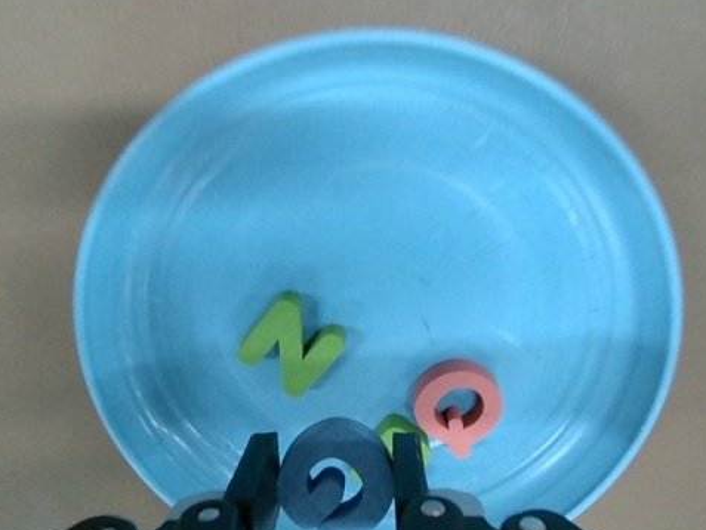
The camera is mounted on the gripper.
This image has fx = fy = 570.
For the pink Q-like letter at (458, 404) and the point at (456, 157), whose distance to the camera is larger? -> The pink Q-like letter at (458, 404).
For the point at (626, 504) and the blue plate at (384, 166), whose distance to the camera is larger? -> The point at (626, 504).
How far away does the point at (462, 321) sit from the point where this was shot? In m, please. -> About 0.205 m.
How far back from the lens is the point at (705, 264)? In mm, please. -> About 198 mm.
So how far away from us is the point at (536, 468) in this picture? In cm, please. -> About 21.5 cm.
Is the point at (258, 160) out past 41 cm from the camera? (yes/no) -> No.
